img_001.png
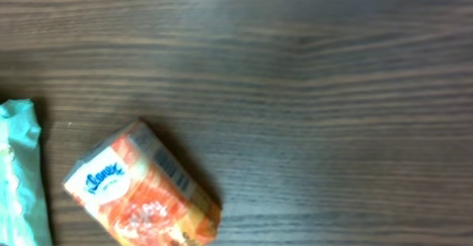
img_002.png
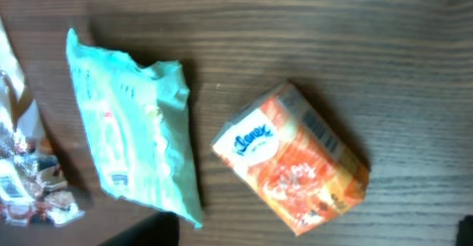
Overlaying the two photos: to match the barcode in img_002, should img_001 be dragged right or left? right
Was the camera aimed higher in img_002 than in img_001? no
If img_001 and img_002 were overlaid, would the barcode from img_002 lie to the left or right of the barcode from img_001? right
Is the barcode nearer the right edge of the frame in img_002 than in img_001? yes
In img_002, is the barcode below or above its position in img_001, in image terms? above
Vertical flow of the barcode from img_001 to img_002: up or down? up
